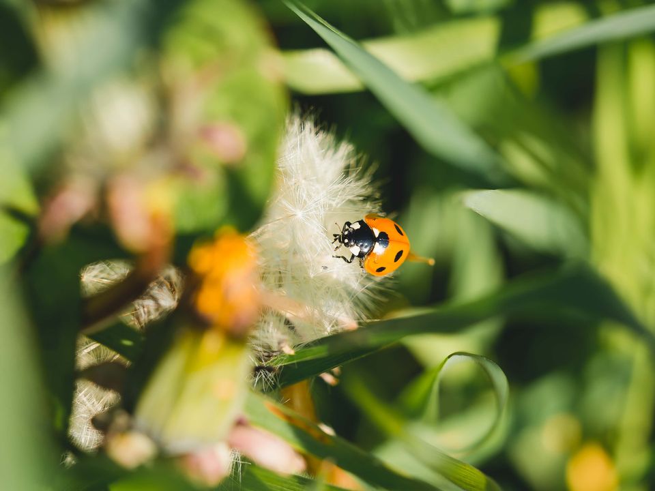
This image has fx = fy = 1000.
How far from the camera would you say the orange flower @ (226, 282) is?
0.092 metres
